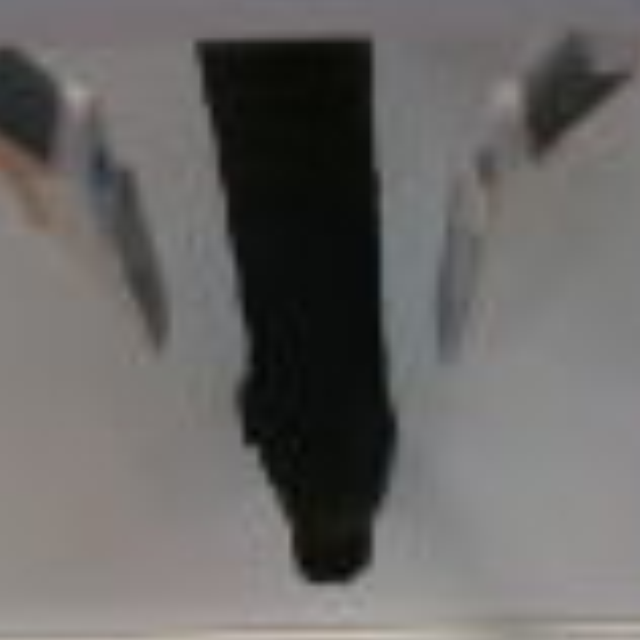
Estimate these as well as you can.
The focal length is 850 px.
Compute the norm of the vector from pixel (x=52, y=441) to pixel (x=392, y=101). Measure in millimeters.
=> approx 208 millimeters
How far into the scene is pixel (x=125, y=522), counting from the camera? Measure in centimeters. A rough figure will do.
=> Looks like 40 centimeters.
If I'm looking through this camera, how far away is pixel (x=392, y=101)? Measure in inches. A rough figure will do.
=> It's 11 inches away.
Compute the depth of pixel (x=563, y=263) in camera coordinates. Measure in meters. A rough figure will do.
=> Roughly 0.31 meters from the viewpoint.
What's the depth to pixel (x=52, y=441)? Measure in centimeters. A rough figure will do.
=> 37 centimeters or so.
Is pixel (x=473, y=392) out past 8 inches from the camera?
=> yes
